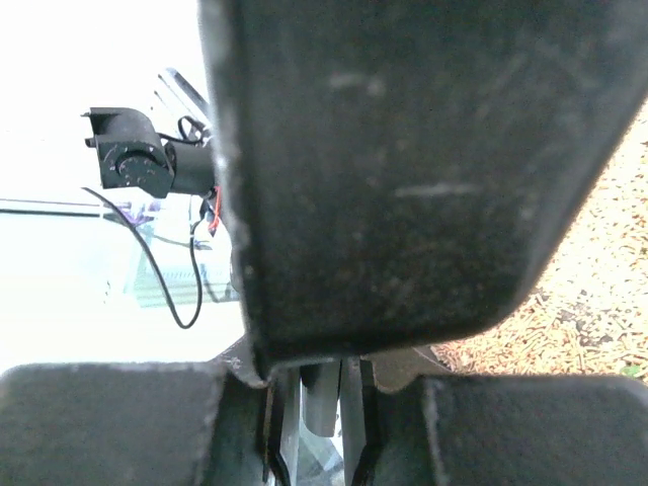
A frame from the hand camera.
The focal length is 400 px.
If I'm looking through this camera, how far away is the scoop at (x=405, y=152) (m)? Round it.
Its depth is about 0.04 meters.

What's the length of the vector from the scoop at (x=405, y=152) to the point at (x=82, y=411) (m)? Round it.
It's about 0.04 meters.

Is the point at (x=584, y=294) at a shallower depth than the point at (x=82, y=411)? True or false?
False

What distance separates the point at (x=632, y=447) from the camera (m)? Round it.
Depth: 0.03 meters.

